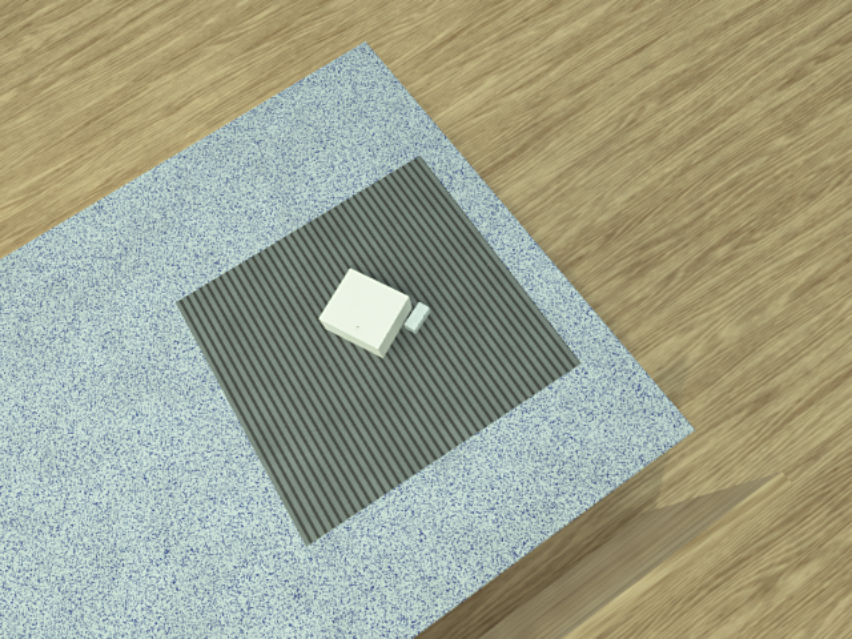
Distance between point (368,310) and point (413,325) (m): 0.073
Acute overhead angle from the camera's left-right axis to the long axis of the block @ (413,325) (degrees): 58
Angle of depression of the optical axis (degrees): 69
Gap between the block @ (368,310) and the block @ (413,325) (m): 0.007
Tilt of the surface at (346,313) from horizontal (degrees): 0
